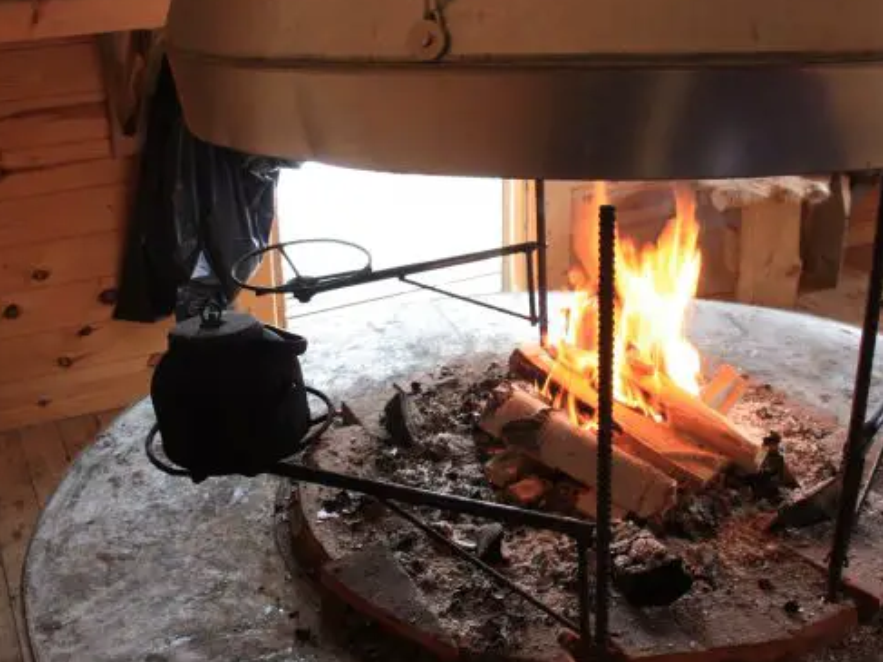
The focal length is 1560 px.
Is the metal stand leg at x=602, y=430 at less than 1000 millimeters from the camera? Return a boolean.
false
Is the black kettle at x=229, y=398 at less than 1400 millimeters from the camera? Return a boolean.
false
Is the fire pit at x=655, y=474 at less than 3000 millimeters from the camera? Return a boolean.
true
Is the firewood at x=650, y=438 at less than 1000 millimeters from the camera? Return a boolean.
false
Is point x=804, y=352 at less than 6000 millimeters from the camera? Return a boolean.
true
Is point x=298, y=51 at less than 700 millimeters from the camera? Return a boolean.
false
